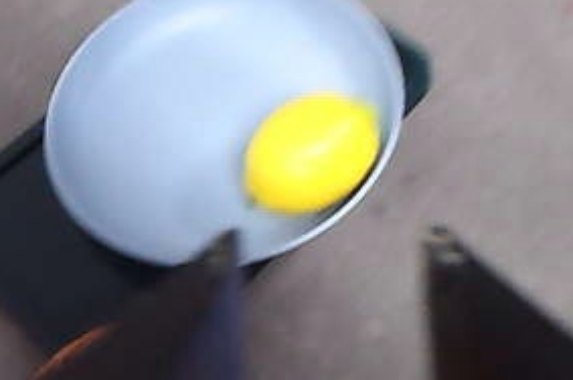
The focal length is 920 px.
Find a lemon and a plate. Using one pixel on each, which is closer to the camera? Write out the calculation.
Lemon: pixel (312, 152), depth ≈ 47.5 cm
Plate: pixel (158, 114), depth ≈ 55.8 cm
Comparison: 47.5 < 55.8
Closer to the camera: lemon
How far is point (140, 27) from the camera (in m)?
0.582
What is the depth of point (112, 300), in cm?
48.9
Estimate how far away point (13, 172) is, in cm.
54.1
